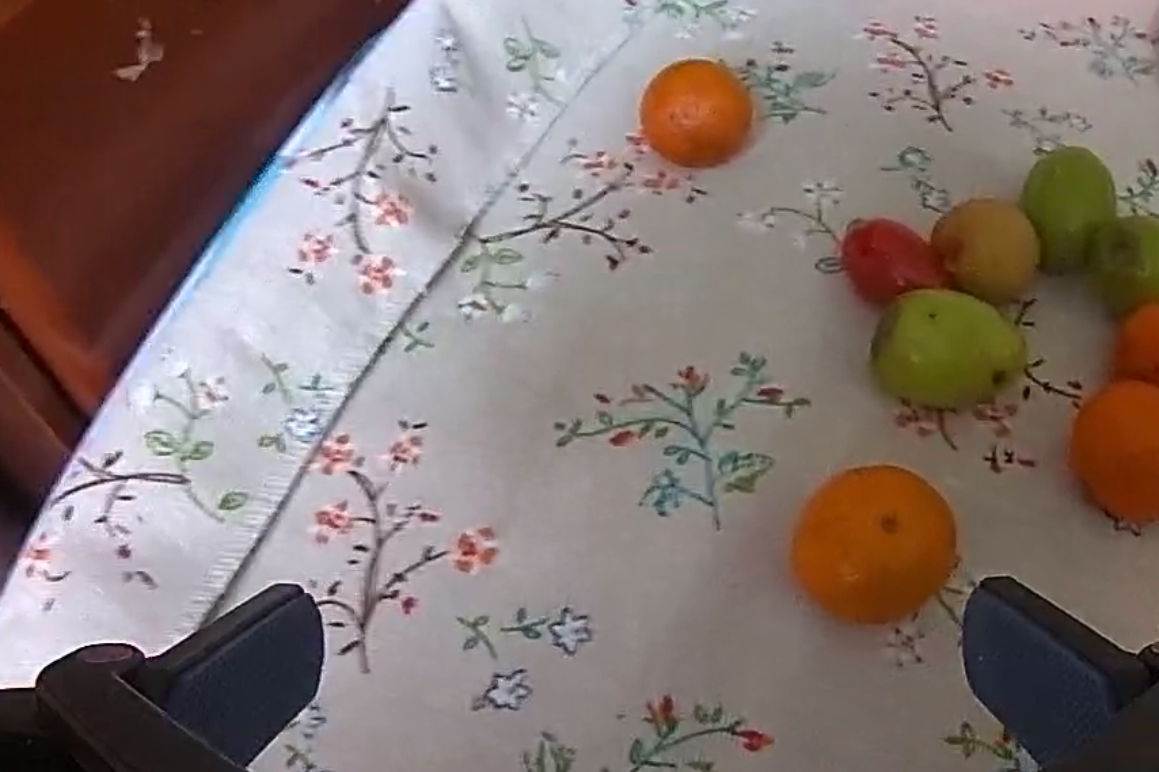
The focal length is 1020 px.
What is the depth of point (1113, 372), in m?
0.241
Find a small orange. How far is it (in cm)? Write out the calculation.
Pixel: (696, 105)
Edges: (639, 113), (753, 113)
Span in pixels = 753 - 639 = 114 px
True span ≈ 3.3 cm
Depth = focal length × true span / span in pixels = 1020 × 3.3 / 114 = 29.5 cm
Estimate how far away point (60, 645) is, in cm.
19.3
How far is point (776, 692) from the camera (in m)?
0.200
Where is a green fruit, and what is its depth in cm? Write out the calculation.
Pixel: (945, 349)
Edges: (944, 409), (952, 291)
Span in pixels = √((952 - 944)² + (409 - 291)²) = 118 px
True span ≈ 2.7 cm
Depth = focal length × true span / span in pixels = 1020 × 2.7 / 118 = 23.3 cm
